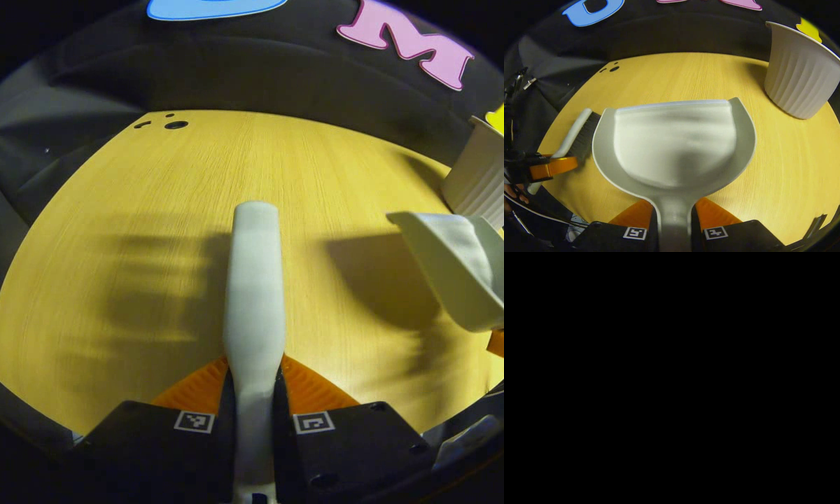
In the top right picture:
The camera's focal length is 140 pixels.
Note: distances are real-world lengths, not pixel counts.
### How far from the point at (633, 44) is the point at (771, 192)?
Roughly 0.724 m.

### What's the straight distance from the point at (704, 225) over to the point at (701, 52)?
Roughly 0.596 m.

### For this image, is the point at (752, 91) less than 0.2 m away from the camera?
No.

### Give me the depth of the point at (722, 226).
Roughly 0.059 m.

